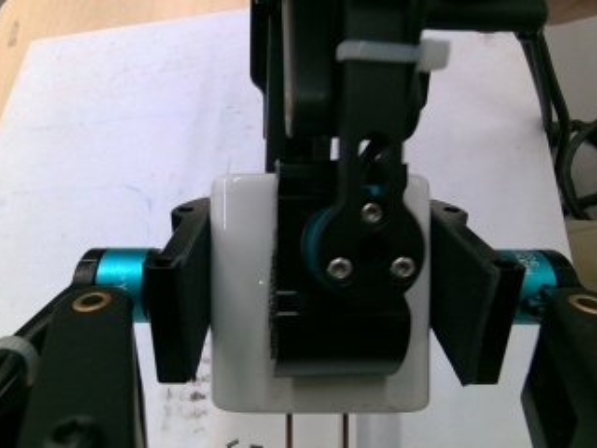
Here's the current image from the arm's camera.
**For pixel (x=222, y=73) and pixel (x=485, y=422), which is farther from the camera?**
pixel (x=222, y=73)

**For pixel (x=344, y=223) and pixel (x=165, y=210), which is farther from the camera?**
pixel (x=165, y=210)

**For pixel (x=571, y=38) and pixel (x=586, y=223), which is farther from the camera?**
pixel (x=571, y=38)

